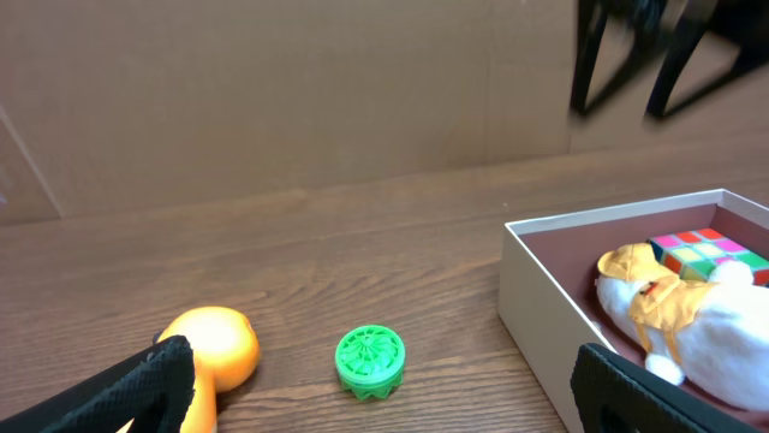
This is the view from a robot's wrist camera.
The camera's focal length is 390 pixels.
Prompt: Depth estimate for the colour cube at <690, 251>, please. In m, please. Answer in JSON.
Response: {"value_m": 0.301}

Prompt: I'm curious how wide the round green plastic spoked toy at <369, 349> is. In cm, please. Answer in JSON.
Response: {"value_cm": 4.9}

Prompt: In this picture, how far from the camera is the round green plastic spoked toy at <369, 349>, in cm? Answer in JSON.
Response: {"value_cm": 28.8}

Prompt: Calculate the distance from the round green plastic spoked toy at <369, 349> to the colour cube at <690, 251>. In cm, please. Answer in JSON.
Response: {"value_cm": 25.9}

